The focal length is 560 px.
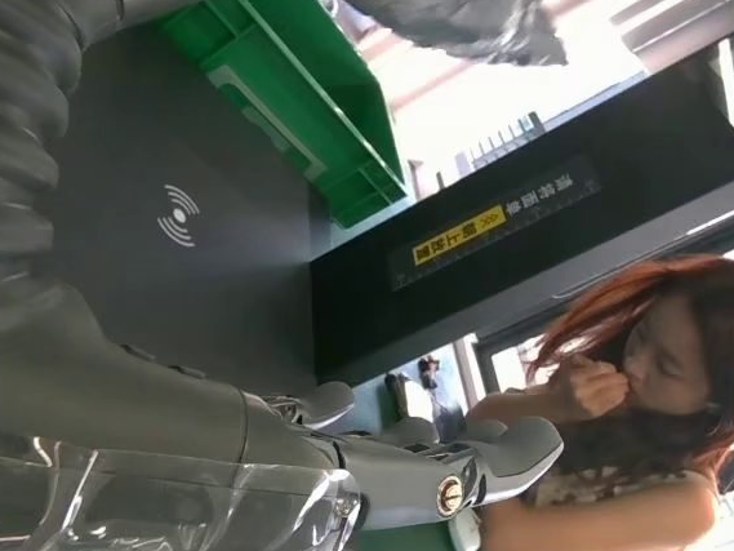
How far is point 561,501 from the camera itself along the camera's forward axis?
565mm

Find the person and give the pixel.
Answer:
[653,389]

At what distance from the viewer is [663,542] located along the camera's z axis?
518 mm

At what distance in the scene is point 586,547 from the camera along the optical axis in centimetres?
53.3

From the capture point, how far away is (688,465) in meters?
0.547

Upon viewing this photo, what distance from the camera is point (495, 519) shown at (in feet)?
1.818

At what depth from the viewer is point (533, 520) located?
54.7 cm

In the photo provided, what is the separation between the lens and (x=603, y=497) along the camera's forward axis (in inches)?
21.82

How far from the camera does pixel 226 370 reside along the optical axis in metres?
0.358
